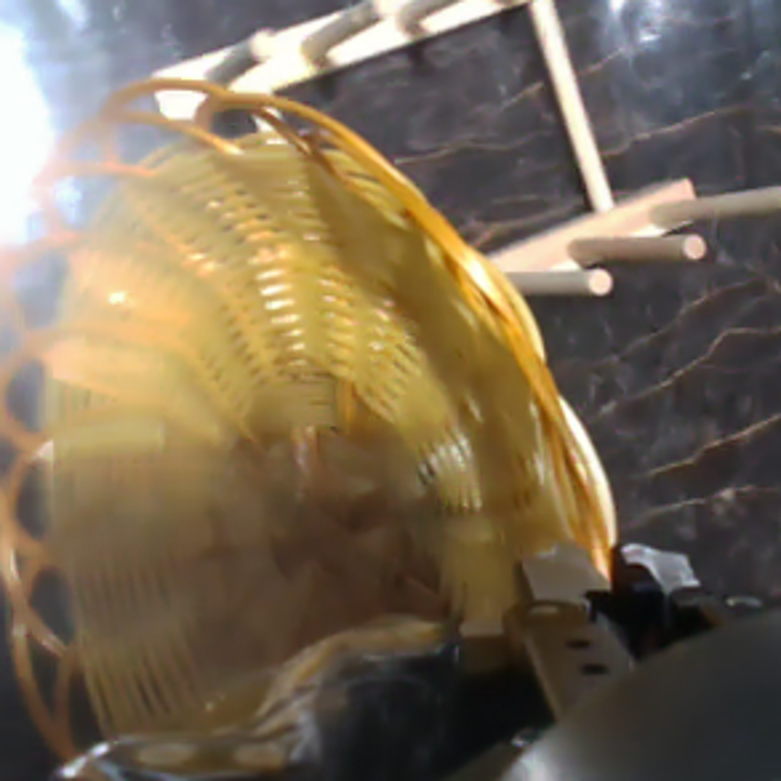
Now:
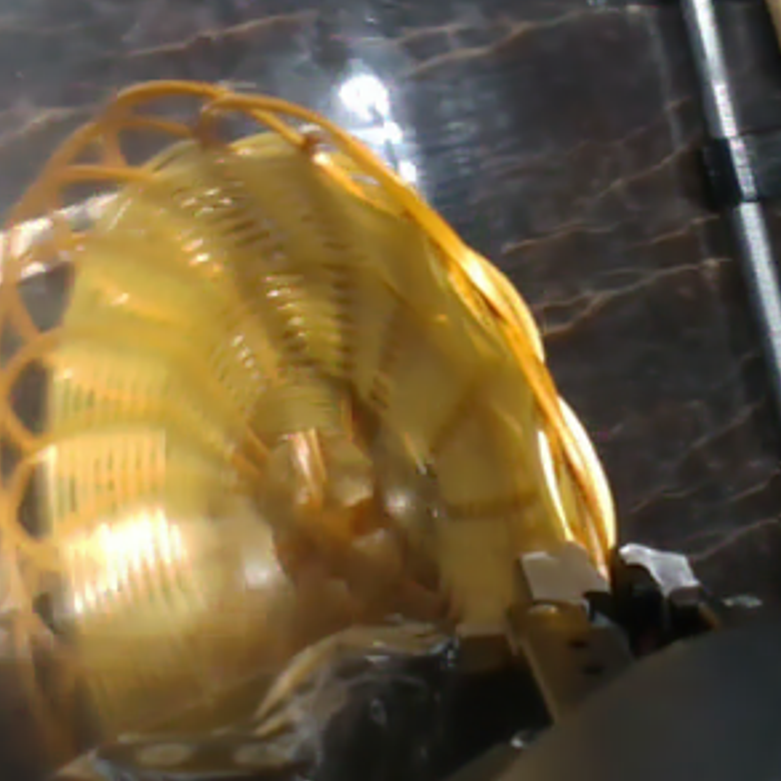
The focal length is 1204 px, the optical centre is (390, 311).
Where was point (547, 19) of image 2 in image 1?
out of view
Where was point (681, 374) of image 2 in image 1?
out of view
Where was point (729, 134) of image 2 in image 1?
out of view
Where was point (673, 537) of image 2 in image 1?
out of view
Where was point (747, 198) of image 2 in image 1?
out of view
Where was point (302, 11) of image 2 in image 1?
out of view
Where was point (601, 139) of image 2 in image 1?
out of view
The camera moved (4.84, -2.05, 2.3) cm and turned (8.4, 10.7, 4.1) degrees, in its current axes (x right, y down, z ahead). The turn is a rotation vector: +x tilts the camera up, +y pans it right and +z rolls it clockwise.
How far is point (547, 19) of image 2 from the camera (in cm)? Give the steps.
Match in image 1: out of view, so can't triangulate
Depth by eye ≈ 64.4 cm
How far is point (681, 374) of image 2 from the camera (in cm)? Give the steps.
Match in image 1: out of view, so can't triangulate
Depth by eye ≈ 66.0 cm
